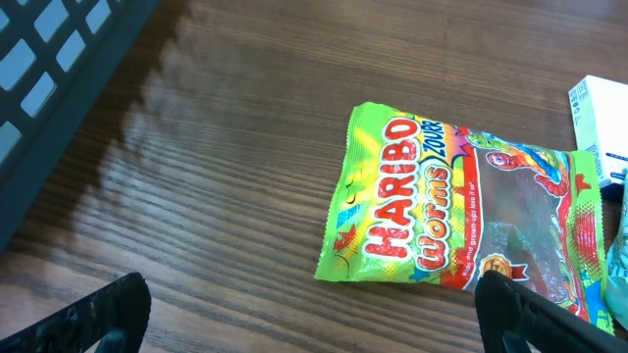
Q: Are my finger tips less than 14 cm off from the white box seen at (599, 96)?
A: No.
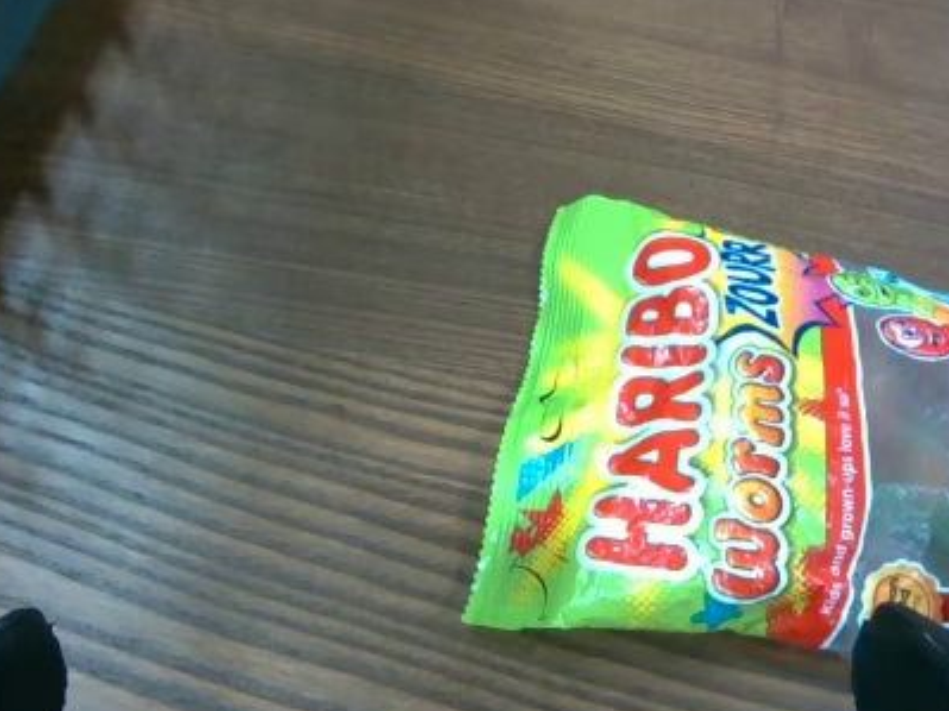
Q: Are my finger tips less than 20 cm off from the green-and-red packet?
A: Yes.
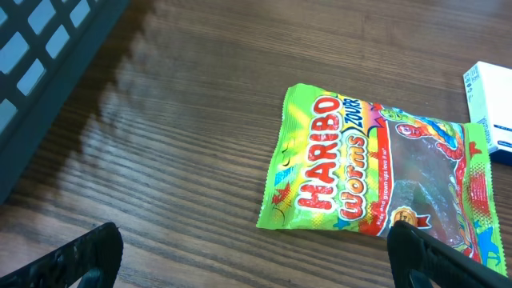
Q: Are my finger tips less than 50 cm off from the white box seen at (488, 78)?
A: Yes.
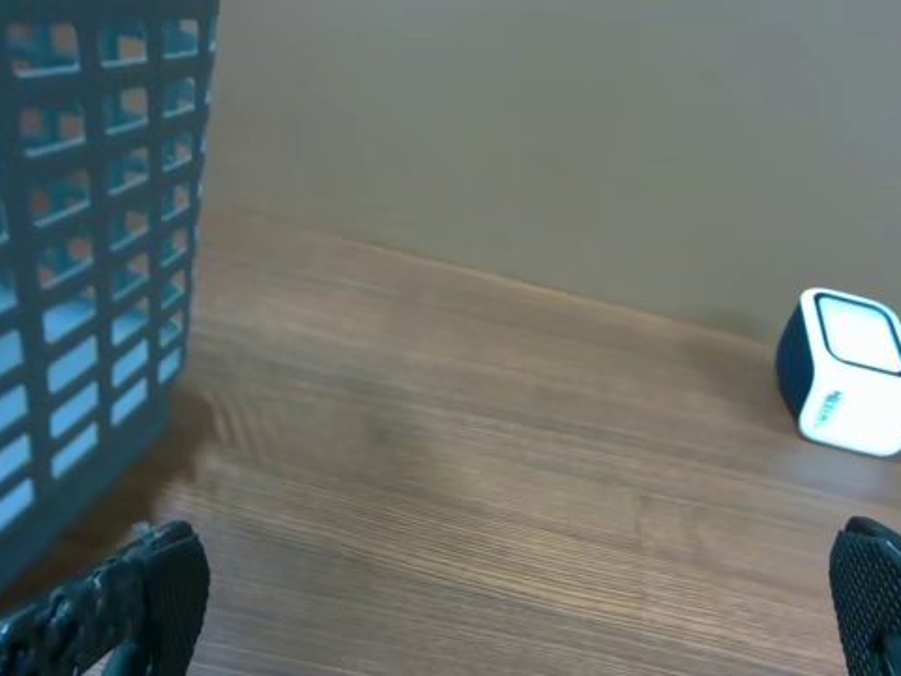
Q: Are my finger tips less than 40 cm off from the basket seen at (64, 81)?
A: Yes.
